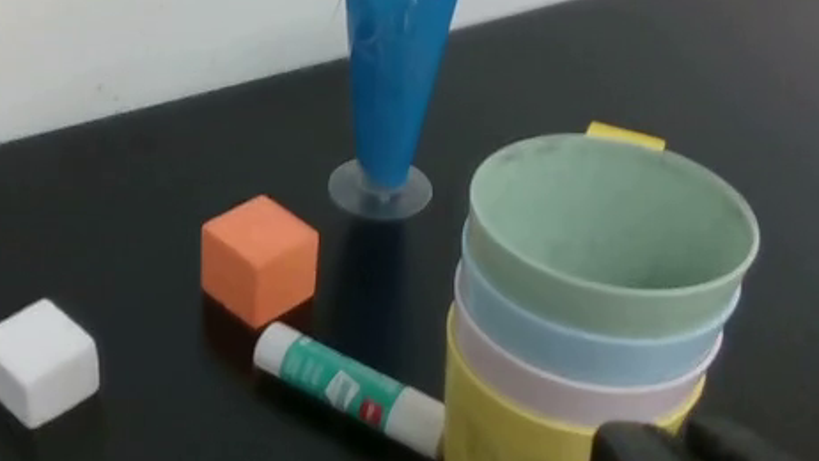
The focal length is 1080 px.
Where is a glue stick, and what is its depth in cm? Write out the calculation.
Position in the image: (350, 390)
Edges: (341, 410), (364, 364)
Size in pixels = √((364 - 341)² + (410 - 364)²) = 51 px
Actual size ≈ 2.0 cm
Distance = focal length × actual size / size in pixels = 1080 × 2.0 / 51 = 42.4 cm
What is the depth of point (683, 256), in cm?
32.8
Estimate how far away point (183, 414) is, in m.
0.427
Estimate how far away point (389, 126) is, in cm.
51.4
